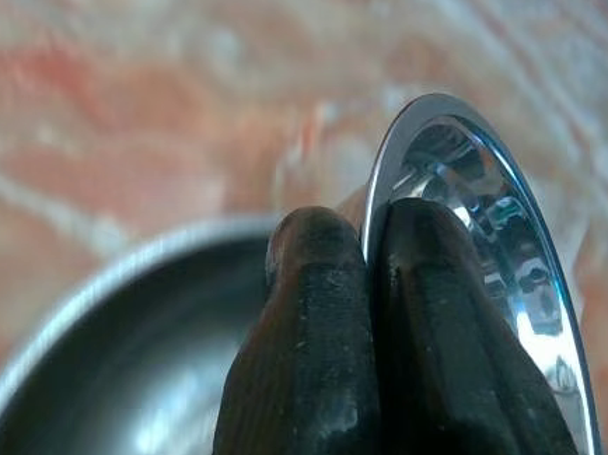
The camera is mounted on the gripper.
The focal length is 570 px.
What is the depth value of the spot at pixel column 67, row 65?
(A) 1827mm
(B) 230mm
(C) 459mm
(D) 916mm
B
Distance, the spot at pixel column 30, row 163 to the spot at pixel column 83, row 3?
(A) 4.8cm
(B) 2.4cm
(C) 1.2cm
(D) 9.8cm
D
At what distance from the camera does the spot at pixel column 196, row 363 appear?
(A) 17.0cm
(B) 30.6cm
A
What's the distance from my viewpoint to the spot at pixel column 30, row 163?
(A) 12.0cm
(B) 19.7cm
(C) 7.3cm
B
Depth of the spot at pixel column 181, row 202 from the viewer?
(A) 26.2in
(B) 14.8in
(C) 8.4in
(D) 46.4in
C
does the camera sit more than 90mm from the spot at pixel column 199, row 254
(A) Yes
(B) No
A
